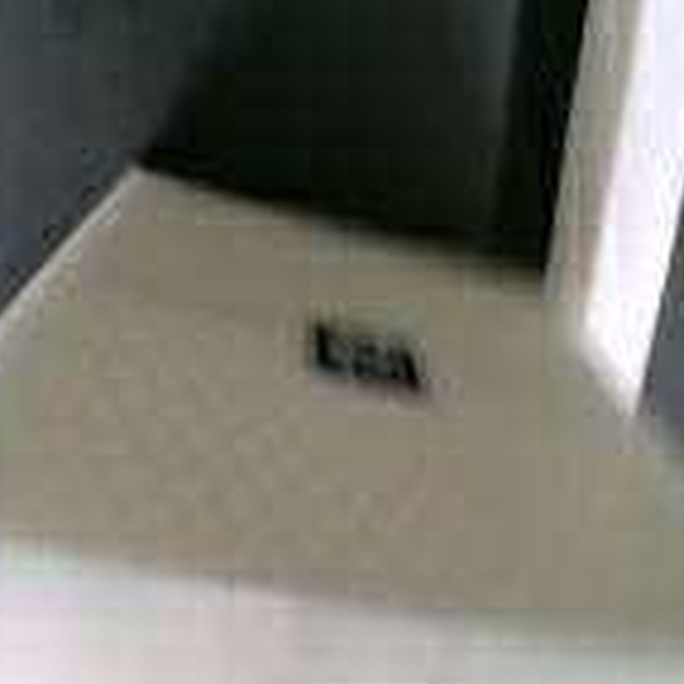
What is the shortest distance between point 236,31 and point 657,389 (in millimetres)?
151

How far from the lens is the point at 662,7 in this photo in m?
0.170

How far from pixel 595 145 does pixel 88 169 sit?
135mm

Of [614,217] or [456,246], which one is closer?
[614,217]

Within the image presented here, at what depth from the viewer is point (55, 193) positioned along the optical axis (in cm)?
21.3

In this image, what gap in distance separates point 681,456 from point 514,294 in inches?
3.46

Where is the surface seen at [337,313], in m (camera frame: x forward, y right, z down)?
(0.165, -0.001, -0.004)

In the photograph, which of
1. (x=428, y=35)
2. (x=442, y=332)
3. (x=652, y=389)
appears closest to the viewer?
(x=442, y=332)

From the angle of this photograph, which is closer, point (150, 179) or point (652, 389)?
point (150, 179)

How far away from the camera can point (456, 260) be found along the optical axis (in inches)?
8.70

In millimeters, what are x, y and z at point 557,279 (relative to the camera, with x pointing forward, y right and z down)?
(216, 63, -10)

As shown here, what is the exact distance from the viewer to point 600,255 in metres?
0.191

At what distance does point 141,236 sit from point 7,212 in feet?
0.312

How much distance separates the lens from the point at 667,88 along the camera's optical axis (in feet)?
0.578

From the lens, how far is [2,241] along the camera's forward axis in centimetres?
21.7

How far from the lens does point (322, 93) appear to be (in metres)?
0.206

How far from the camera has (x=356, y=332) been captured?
6.33 inches

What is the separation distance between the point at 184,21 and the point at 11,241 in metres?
0.062

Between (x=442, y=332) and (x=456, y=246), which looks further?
(x=456, y=246)

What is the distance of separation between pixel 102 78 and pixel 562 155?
4.97 inches

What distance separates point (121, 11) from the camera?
0.647 ft

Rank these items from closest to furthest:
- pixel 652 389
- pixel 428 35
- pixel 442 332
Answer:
1. pixel 442 332
2. pixel 428 35
3. pixel 652 389

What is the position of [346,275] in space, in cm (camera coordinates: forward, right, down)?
(17.5, 0.1, -0.9)
